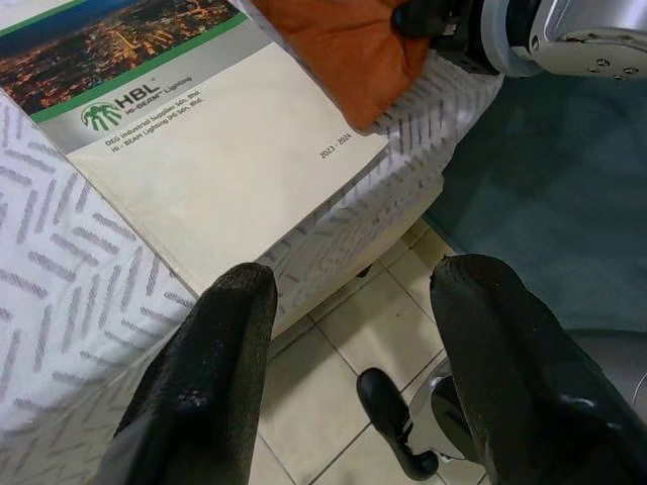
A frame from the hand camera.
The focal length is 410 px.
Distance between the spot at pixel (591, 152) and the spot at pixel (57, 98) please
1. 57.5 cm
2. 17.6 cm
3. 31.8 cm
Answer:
1.
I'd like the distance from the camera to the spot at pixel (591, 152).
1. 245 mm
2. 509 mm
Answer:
2.
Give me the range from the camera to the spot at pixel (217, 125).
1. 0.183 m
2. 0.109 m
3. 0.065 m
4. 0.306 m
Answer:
4.
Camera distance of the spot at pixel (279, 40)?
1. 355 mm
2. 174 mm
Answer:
1.
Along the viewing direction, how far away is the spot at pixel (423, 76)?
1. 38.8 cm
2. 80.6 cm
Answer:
1.
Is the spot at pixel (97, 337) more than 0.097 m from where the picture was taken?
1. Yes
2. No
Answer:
1.
